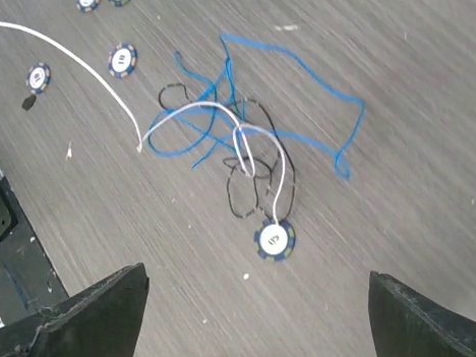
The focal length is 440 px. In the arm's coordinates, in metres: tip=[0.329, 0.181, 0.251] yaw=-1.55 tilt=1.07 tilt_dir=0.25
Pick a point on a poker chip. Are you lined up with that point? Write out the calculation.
Poker chip: at (275, 234)
Spot straight below the gripper: (371, 288)
Gap right in the image ≈ -0.085 m
Gap up in the image ≈ 0.049 m
Image right, in the arm's axes = (cos(yaw), sin(yaw)) = (cos(-1.55), sin(-1.55)) = (0.021, -1.000)
Image up, in the arm's axes = (-sin(yaw), cos(yaw)) = (1.000, 0.021)
Move = gap right * image right + gap up * image up = -0.085 * (0.021, -1.000) + 0.049 * (1.000, 0.021) = (0.047, 0.086) m
New position = tip + move = (0.329, 0.181) + (0.047, 0.086) = (0.376, 0.267) m
Distance to move = sqrt(0.047^2 + 0.086^2) = 0.098 m
Lined up (within 0.02 m)? 0.098 >= 0.02, so no
